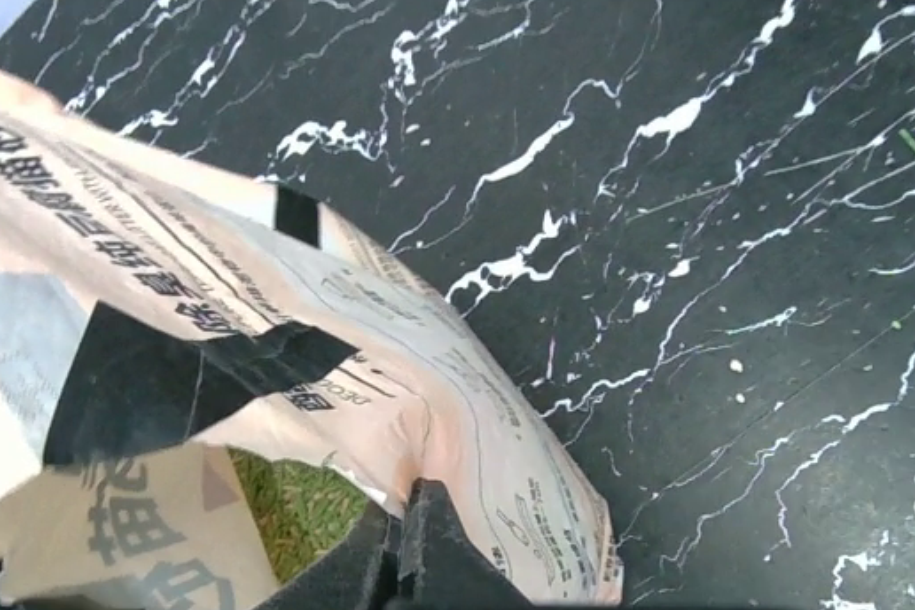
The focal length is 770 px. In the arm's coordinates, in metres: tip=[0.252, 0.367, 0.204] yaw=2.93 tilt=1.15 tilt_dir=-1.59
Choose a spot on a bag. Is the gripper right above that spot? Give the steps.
Bag: pixel (18, 311)
Spot straight below the gripper: (599, 545)
Offset right in the image: about -0.038 m
Offset up in the image: about 0.025 m
Image right, in the arm's axes = (cos(yaw), sin(yaw)) = (cos(2.93), sin(2.93)) = (-0.978, 0.210)
Image up, in the arm's axes = (-sin(yaw), cos(yaw)) = (-0.210, -0.978)
Move = offset right * image right + offset up * image up = -0.038 * (-0.978, 0.210) + 0.025 * (-0.210, -0.978) = (0.032, -0.032) m
Goal = tip + move = (0.252, 0.367) + (0.032, -0.032) = (0.284, 0.335) m
Length of the move = sqrt(0.032^2 + (-0.032)^2) = 0.045 m
Lined up (within 0.02 m)? 0.045 >= 0.02, so no
